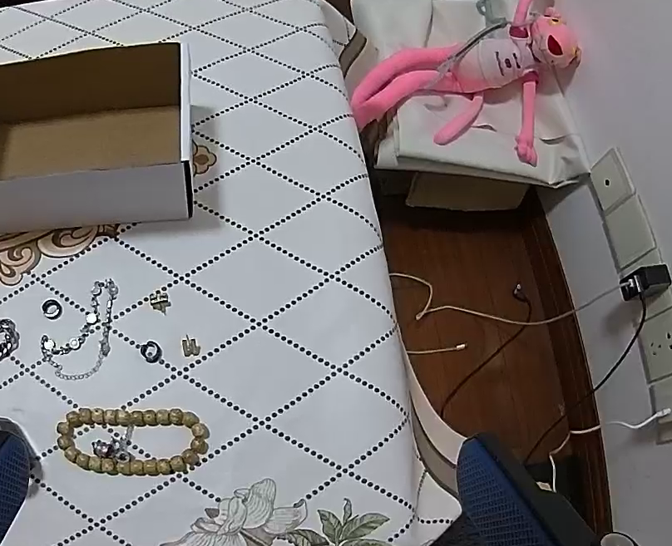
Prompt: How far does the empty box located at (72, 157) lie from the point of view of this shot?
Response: 36.0cm.

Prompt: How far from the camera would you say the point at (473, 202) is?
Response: 85.7cm.

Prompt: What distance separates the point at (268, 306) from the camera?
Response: 34.7cm.

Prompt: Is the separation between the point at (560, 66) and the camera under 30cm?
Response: No.

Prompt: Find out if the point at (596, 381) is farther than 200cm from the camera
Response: No.

